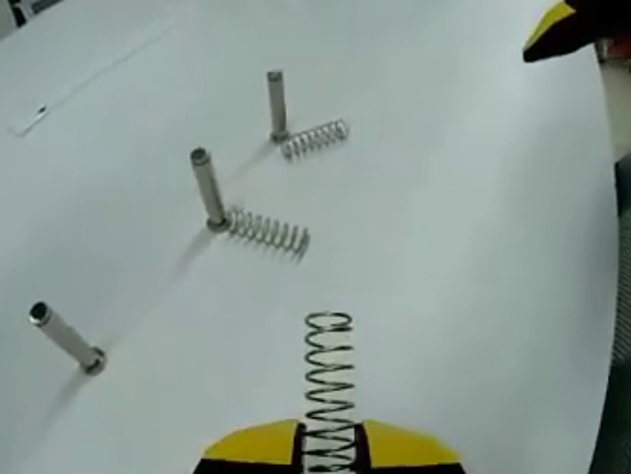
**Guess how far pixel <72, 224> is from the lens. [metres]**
0.263 m

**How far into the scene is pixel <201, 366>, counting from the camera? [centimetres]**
19.5 cm

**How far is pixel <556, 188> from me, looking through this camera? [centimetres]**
26.8 cm

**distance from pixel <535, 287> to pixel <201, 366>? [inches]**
7.8 in

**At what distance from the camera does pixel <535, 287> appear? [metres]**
0.216 m

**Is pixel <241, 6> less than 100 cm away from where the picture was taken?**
yep

